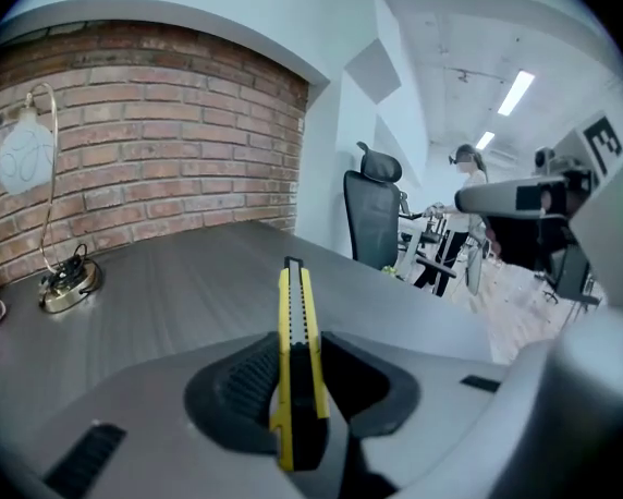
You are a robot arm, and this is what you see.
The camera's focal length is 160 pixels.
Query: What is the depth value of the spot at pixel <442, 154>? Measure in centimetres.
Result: 354.1
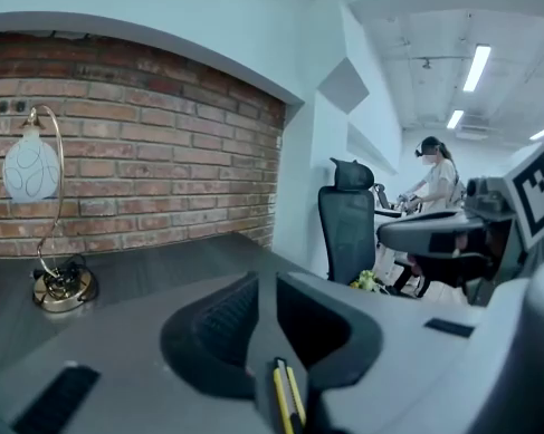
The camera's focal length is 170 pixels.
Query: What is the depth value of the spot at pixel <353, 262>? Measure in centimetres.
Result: 82.2
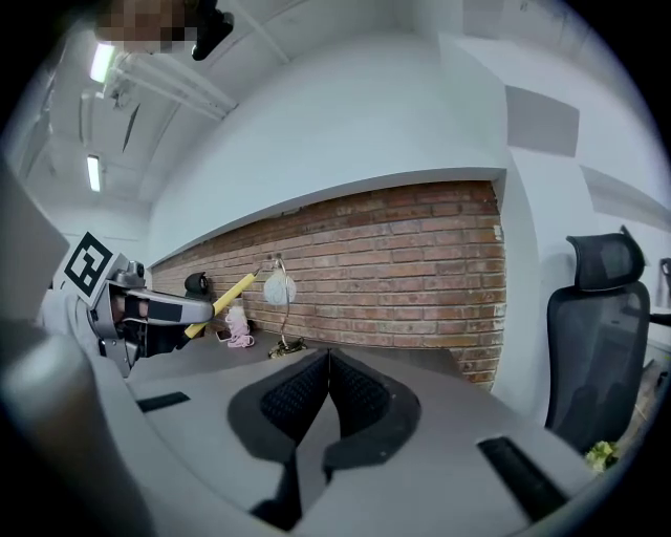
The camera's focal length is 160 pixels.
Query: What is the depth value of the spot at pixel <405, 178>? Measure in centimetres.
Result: 50.8
